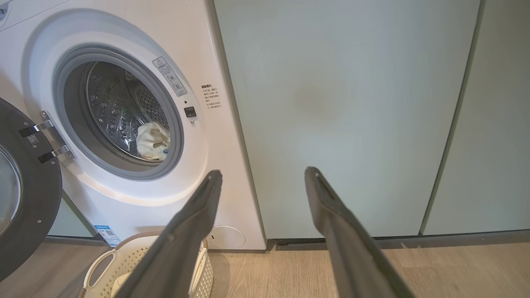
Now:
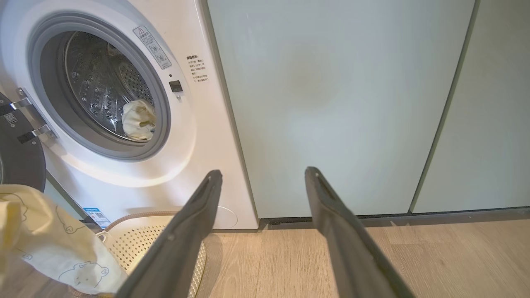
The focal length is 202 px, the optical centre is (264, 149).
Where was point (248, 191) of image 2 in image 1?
[256, 212]
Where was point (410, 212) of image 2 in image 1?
[420, 234]
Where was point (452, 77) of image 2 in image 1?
[456, 102]
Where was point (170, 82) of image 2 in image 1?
[185, 108]
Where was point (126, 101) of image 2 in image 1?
[140, 122]
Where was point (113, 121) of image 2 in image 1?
[127, 141]
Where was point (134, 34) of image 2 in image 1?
[153, 65]
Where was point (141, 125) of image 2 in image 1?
[155, 146]
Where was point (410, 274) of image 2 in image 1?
out of view
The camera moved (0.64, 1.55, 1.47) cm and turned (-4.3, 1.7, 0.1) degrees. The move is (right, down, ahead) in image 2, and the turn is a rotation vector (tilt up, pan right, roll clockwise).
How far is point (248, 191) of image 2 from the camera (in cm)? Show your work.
Match in image 1: (256, 212)
Lens distortion: small
Corrected for the turn = (256, 212) rotated by (4.3, -1.7, -0.1) degrees = (250, 196)
Parallax in y = 196 - 191 = 5 px, too small to triangulate
Estimated depth ~ 54.7 cm
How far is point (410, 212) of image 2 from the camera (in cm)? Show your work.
Match in image 1: (420, 234)
Lens distortion: small
Corrected for the turn = (420, 234) rotated by (4.3, -1.7, -0.1) degrees = (407, 215)
Parallax in x = 407 - 410 = -3 px, too small to triangulate
Estimated depth ~ 54.7 cm
